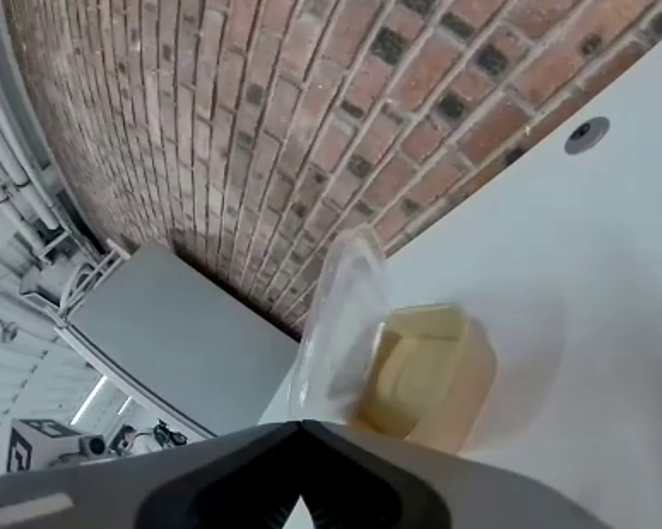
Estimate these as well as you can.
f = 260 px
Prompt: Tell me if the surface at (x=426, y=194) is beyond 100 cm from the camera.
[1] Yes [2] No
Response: [2]

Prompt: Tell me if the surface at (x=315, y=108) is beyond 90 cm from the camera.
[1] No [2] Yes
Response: [1]

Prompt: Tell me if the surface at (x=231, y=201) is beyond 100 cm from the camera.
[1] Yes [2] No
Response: [2]

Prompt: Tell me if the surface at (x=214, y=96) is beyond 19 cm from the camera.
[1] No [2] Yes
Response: [2]

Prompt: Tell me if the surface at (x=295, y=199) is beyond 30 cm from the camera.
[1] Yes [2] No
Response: [1]

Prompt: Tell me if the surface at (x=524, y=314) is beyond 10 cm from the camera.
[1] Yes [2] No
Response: [1]

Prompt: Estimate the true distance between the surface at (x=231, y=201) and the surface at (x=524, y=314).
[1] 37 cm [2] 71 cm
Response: [2]

